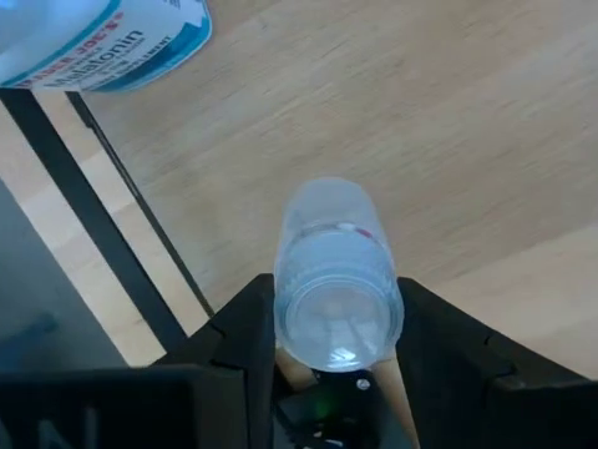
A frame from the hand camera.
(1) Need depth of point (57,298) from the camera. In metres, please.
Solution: 1.374 metres
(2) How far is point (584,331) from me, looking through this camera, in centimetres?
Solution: 28.9 centimetres
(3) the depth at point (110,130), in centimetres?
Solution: 15.1 centimetres
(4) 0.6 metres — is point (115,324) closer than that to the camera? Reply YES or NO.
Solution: YES
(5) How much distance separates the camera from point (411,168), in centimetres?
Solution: 13.7 centimetres
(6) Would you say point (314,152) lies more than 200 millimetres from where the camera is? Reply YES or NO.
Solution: NO
